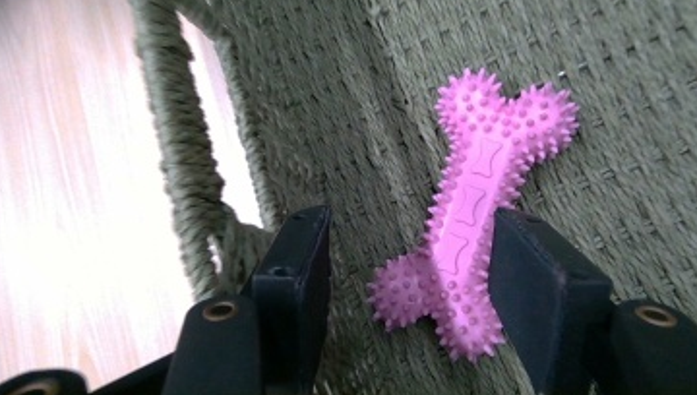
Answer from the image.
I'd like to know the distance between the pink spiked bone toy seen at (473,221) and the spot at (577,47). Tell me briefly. My estimate is 10.0 cm.
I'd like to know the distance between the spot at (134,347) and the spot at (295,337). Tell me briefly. My estimate is 21.1 cm.
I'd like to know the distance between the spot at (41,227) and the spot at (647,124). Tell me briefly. My estimate is 34.6 cm.
